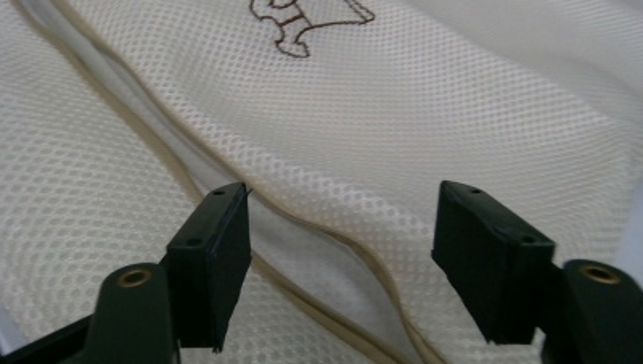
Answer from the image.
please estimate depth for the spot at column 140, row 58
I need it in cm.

19.0cm.

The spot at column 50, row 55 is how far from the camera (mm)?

187mm.

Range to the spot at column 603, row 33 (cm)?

29.9cm.

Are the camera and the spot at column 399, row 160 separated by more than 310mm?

No.

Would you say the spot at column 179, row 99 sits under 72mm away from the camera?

No.

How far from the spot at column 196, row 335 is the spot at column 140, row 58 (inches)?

6.8in.

